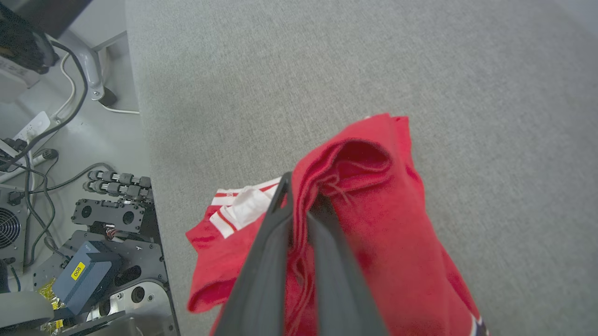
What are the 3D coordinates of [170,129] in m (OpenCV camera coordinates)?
(-0.139, -0.039, 0.248)

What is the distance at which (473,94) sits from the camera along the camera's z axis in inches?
7.79

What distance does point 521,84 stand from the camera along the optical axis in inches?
7.78

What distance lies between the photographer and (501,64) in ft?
0.677

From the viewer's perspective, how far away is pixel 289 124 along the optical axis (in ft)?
0.701

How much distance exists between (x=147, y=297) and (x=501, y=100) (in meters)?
0.592

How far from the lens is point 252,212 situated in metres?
0.181

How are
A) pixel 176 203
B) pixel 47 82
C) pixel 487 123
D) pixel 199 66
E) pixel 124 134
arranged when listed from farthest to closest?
1. pixel 47 82
2. pixel 124 134
3. pixel 199 66
4. pixel 176 203
5. pixel 487 123

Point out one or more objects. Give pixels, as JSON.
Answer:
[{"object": "garment", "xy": [383, 224]}]

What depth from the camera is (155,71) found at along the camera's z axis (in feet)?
0.908

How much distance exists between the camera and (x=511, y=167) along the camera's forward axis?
17.3 centimetres

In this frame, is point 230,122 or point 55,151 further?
point 55,151

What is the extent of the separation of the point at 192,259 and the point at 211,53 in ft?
0.728

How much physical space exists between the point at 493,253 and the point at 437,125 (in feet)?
0.345

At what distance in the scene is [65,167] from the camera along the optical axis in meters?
0.755

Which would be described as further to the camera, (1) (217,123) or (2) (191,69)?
(2) (191,69)

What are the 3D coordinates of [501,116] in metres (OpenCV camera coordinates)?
(0.175, -0.042, 0.188)

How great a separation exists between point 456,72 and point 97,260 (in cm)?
62.6
